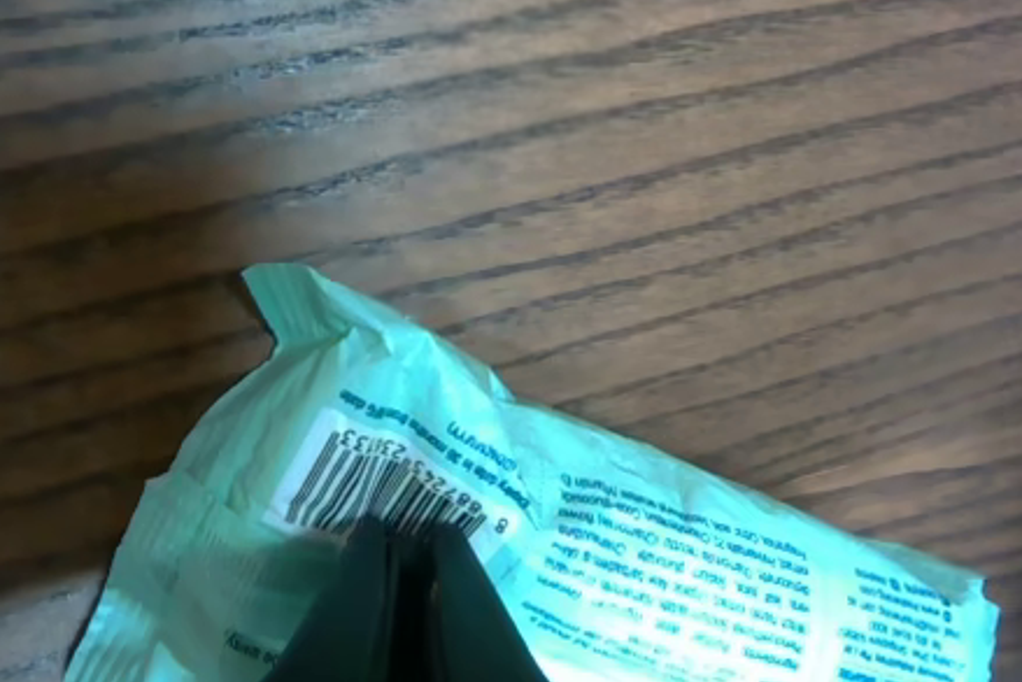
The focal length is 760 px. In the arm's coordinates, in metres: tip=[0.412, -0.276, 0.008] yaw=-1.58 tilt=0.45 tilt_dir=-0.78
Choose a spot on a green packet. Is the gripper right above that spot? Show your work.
Green packet: pixel (697, 601)
Spot straight below the gripper: (367, 513)
Gap right in the picture ≈ 0.037 m
Gap up in the picture ≈ -0.007 m
Picture right, in the arm's axes = (cos(yaw), sin(yaw)) = (cos(-1.58), sin(-1.58)) = (-0.009, -1.000)
Picture up, in the arm's axes = (-sin(yaw), cos(yaw)) = (1.000, -0.009)
Move = gap right × picture right + gap up × picture up = 0.037 × (-0.009, -1.000) + (-0.007) × (1.000, -0.009) = (-0.007, -0.037) m
Goal = tip + move = (0.412, -0.276) + (-0.007, -0.037) = (0.405, -0.313) m
Length of the move = √((-0.007)² + (-0.037)²) = 0.038 m
Lined up (within 0.02 m)? 0.038 ≥ 0.02, so no
